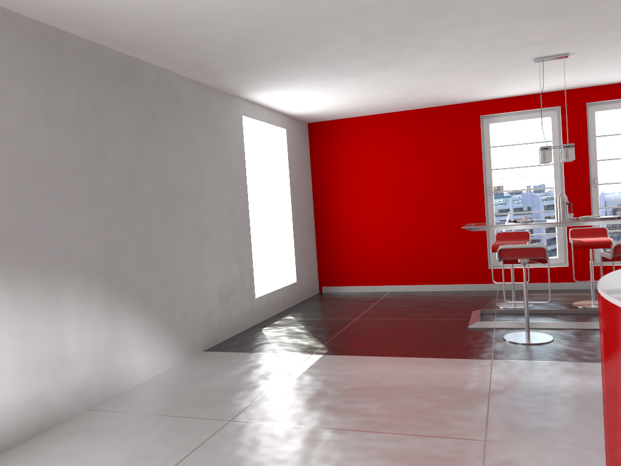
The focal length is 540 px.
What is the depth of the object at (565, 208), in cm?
528.7
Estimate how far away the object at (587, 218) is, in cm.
521.3
